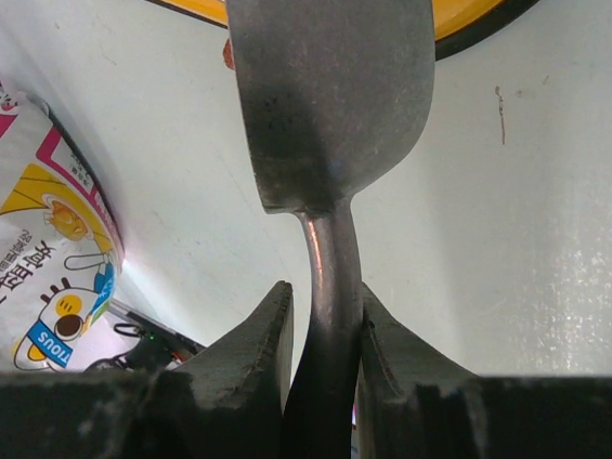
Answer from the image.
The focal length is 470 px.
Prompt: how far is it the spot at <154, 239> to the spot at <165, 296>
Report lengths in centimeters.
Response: Roughly 14.8 cm.

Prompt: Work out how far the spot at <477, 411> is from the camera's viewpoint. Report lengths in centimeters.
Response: Roughly 3.6 cm.

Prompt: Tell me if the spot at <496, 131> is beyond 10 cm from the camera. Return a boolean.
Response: True

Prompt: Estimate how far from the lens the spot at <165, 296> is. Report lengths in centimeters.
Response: Roughly 65.1 cm.

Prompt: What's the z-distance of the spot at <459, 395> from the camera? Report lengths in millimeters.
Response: Roughly 39 mm.

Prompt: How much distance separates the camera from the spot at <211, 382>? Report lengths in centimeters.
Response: Roughly 7.3 cm.

